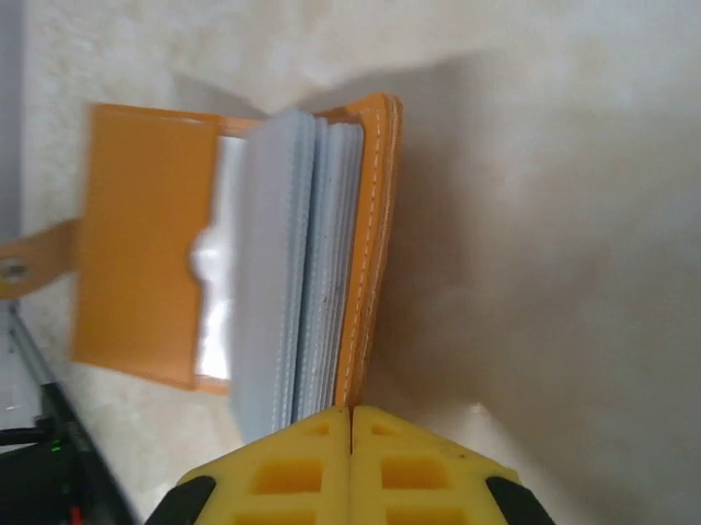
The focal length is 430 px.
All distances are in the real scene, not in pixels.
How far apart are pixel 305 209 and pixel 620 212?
63 millimetres

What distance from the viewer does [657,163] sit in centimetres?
7.6

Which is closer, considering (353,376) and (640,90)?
(640,90)

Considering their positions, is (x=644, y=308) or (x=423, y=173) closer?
(x=644, y=308)

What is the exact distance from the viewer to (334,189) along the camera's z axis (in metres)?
0.094

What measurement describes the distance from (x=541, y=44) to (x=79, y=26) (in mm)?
345

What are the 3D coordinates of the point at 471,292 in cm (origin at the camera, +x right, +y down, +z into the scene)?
(2.9, 0.6, 10.2)

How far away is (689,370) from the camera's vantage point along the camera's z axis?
74mm

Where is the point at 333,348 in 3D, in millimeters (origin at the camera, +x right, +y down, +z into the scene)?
(-4, 19, 99)

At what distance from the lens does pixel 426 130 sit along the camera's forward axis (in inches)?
4.31

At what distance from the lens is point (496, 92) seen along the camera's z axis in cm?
9.6

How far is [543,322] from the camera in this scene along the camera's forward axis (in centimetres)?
9.1

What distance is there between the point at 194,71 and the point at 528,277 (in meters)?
0.173

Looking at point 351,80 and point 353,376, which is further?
point 351,80

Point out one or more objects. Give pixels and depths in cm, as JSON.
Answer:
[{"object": "card holder", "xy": [142, 241], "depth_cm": 15.9}]

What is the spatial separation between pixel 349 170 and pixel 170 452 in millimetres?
197

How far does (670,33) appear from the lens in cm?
7.4

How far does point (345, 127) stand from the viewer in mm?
93
